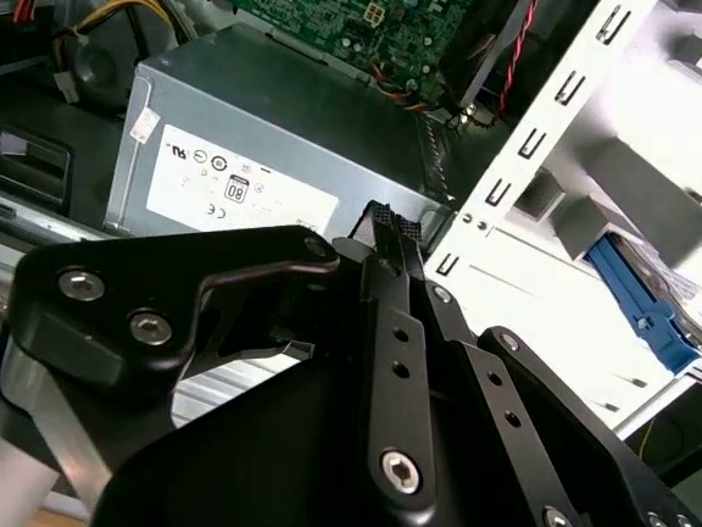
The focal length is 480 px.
Figure out the depth difference between the spot at pixel column 624, row 249 and the closer spot at pixel column 411, row 358
[millimetres]
237mm.
For this image, is the spot at pixel column 219, row 188 less than 140mm away from the camera?
No
How far away from the viewer does the spot at pixel column 293, row 179 sit (millimetres)?
207mm from the camera.
Which of the spot at pixel column 260, row 466 or the spot at pixel column 560, row 65 is the shorter distance from the camera?
The spot at pixel column 260, row 466 is nearer the lens.
distance camera the spot at pixel column 157, row 331
[millimetres]
Somewhere near 72mm.
